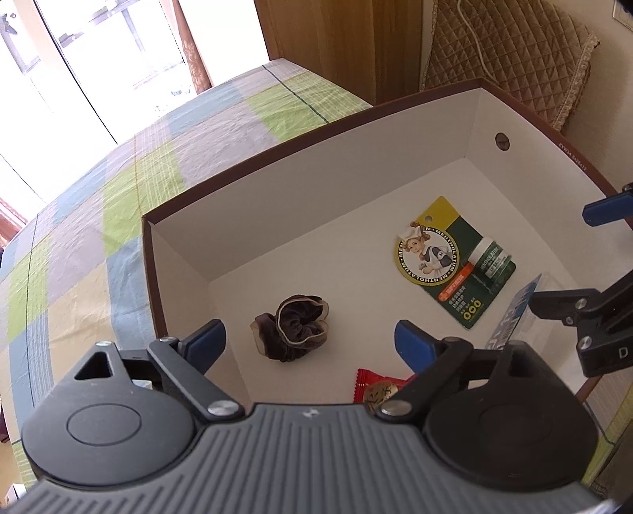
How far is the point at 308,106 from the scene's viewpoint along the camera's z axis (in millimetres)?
423

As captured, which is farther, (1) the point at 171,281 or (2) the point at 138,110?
(2) the point at 138,110

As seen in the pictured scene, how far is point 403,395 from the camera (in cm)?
6.5

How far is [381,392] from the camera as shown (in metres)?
0.195

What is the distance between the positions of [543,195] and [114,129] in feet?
6.398

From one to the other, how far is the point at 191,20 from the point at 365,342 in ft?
4.181

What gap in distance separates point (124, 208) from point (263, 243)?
0.263 m

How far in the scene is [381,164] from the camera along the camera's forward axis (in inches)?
10.55

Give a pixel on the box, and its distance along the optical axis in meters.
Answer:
[276,174], 0.222 meters

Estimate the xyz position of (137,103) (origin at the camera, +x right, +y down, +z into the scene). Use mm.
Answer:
(-1598, -1383, 2131)

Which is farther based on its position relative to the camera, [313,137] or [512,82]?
[512,82]

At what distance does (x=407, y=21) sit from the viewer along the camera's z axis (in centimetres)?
61.2

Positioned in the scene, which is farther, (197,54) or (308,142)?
(197,54)

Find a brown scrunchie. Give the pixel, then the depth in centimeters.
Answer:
(292, 330), 20.7 centimeters

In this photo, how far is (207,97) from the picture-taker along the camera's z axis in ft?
1.646

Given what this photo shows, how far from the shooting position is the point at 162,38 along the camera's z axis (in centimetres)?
202.2

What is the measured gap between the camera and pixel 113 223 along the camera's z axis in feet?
1.207

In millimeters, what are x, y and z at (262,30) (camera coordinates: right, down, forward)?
(-99, -457, 474)

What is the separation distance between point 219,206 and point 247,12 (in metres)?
0.536
